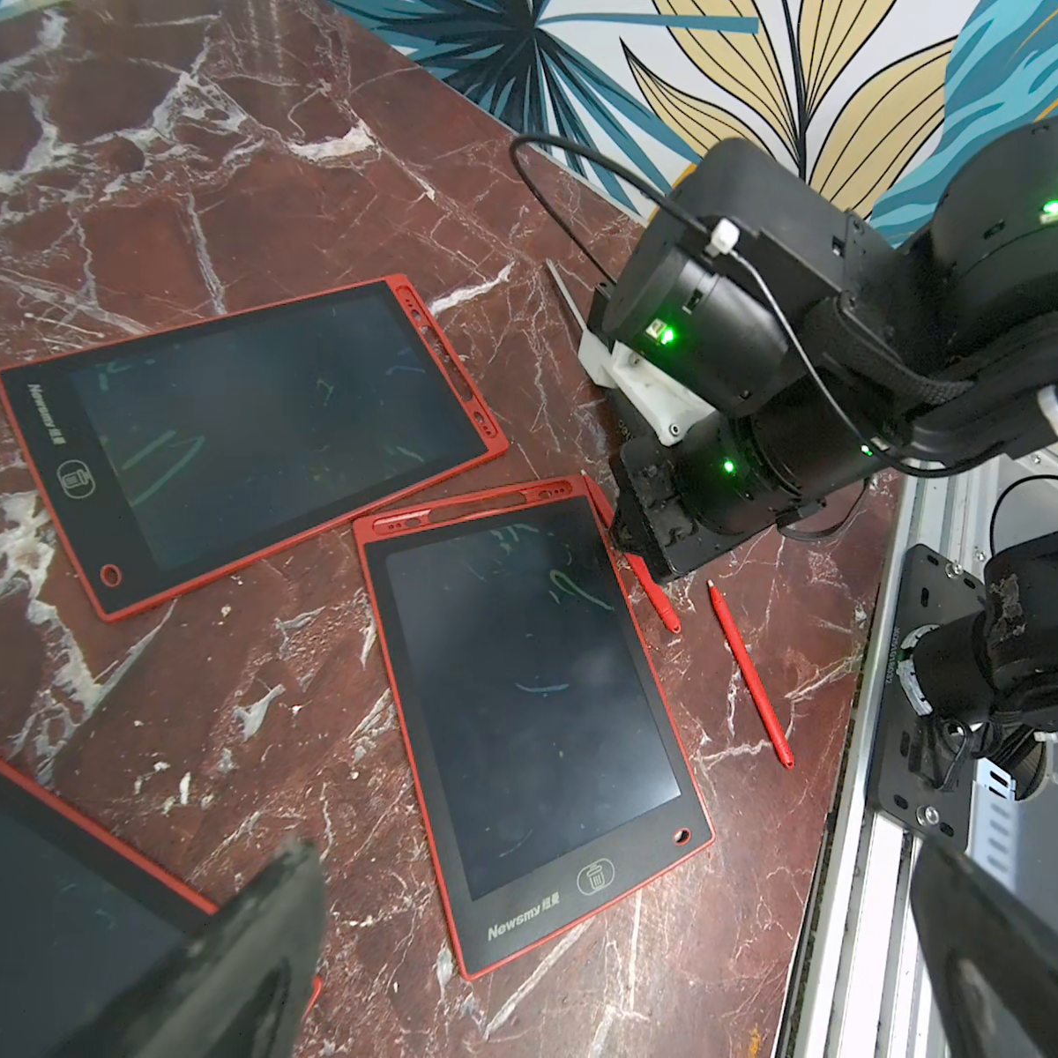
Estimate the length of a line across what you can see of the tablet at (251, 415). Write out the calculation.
Real span ≈ 14.3 cm
Opposite edges: (210, 320), (304, 538)
Span in the image = √((304 - 210)² + (538 - 320)²) = 237 px
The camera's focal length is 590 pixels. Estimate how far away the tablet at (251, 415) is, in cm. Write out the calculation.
Distance = focal length · real span / span in the image = 590 · 14.3 / 237 = 35.6 cm
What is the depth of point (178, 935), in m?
0.242
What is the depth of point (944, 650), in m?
0.384
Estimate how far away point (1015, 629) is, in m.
0.320
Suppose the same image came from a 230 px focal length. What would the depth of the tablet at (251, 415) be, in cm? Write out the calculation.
Distance = focal length · real span / span in the image = 230 · 14.3 / 237 = 13.9 cm
